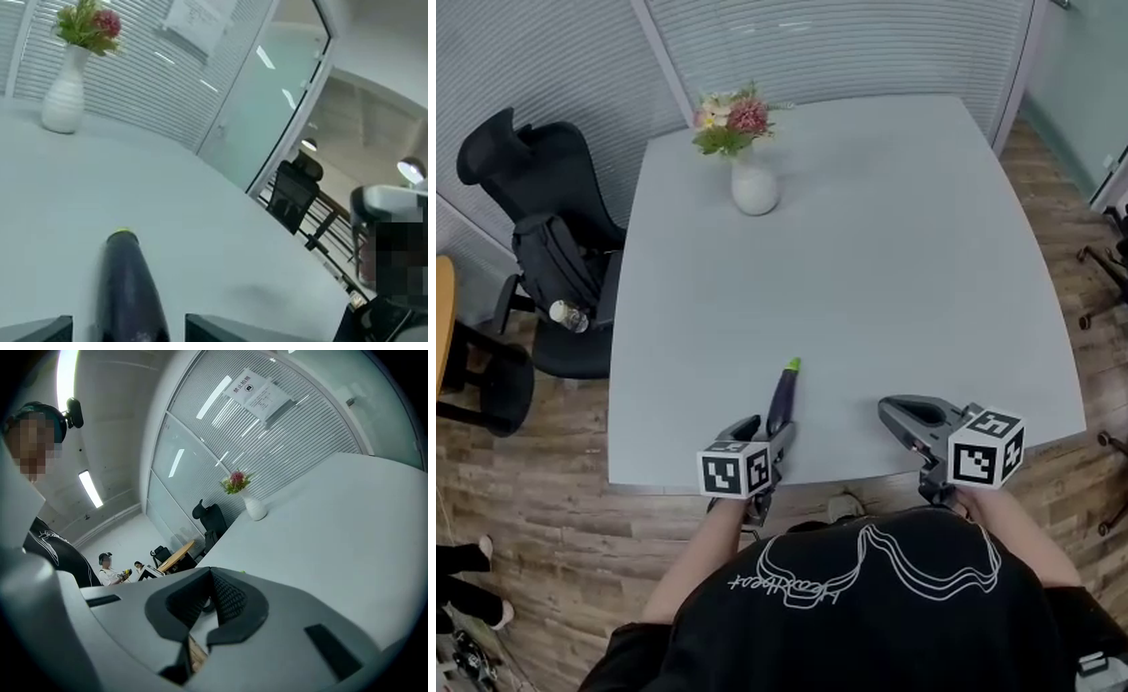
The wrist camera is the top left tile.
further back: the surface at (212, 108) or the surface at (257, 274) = the surface at (212, 108)
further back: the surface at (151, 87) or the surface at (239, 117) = the surface at (239, 117)
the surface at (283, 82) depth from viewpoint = 1782 millimeters
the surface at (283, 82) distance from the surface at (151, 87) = 1264 millimeters
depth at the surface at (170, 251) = 216 millimeters
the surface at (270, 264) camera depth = 350 millimeters
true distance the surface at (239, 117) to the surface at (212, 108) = 402 millimeters
